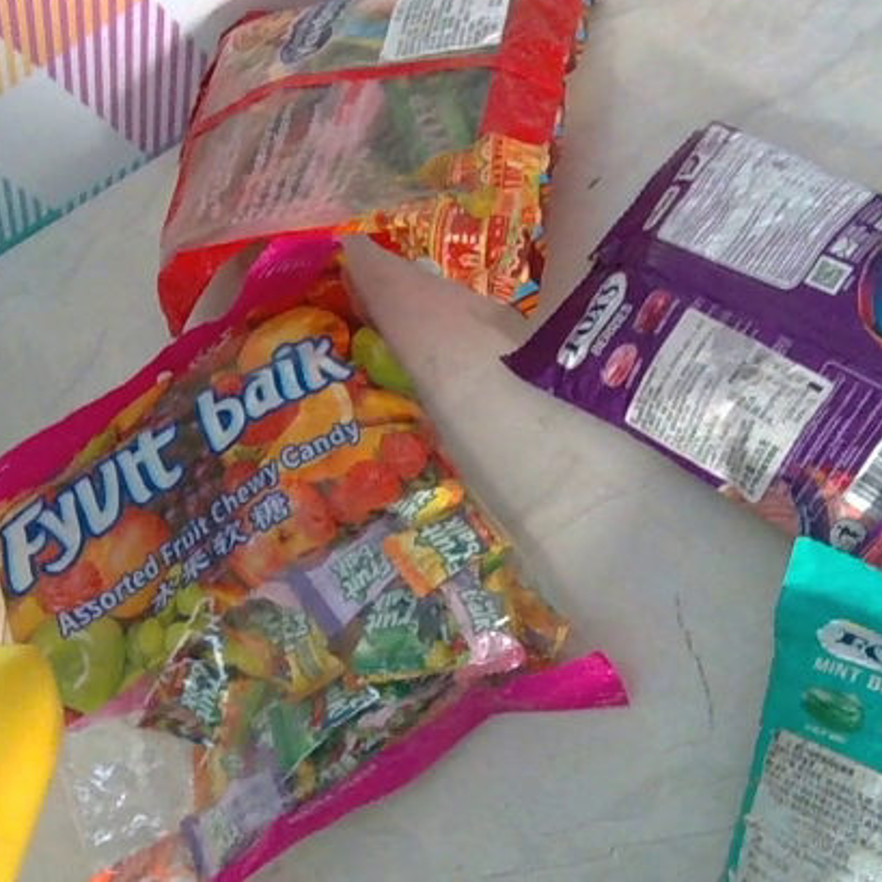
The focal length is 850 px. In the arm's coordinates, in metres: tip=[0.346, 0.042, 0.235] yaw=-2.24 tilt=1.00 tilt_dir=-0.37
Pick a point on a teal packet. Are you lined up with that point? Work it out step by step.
Teal packet: pixel (827, 816)
Where the gripper would land, going straight down: (755, 755)
Gap right in the image ≈ 0.018 m
Gap up in the image ≈ -0.016 m
Image right, in the arm's axes = (cos(yaw), sin(yaw)) = (cos(-2.24), sin(-2.24)) = (-0.620, -0.784)
Image up, in the arm's axes = (-sin(yaw), cos(yaw)) = (0.784, -0.620)
Move = gap right * image right + gap up * image up = 0.018 * (-0.620, -0.784) + (-0.016) * (0.784, -0.620) = (-0.024, -0.004) m
Target = tip + move = (0.346, 0.042) + (-0.024, -0.004) = (0.322, 0.038) m
Length of the move = sqrt((-0.024)^2 + (-0.004)^2) = 0.024 m
Lined up (within 0.02 m)? 0.024 >= 0.02, so no
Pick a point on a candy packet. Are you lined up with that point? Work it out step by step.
Candy packet: pixel (794, 331)
Where the gripper would land, going straight down: (755, 755)
Gap right in the image ≈ 0.036 m
Gap up in the image ≈ 0.132 m
Image right, in the arm's axes = (cos(yaw), sin(yaw)) = (cos(-2.24), sin(-2.24)) = (-0.620, -0.784)
Image up, in the arm's axes = (-sin(yaw), cos(yaw)) = (0.784, -0.620)
Move = gap right * image right + gap up * image up = 0.036 * (-0.620, -0.784) + 0.132 * (0.784, -0.620) = (0.081, -0.110) m
Target = tip + move = (0.346, 0.042) + (0.081, -0.110) = (0.427, -0.068) m
Length of the move = sqrt(0.081^2 + (-0.110)^2) = 0.137 m
Lined up (within 0.02 m)? 0.137 >= 0.02, so no
